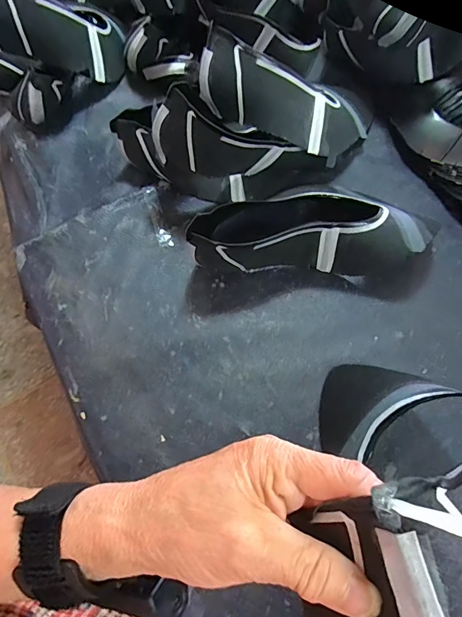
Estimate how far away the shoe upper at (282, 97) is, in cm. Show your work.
Endpoints: (203, 50), (364, 140)
Real size ~ 20.5 cm
Size in pixels = sqrt((364 - 203)**2 + (140 - 50)**2) = 184 px
Focal length ~ 410 px
Distance from the camera = focal length * real size / size in pixels = 410 * 20.5 / 184 = 45.7 cm
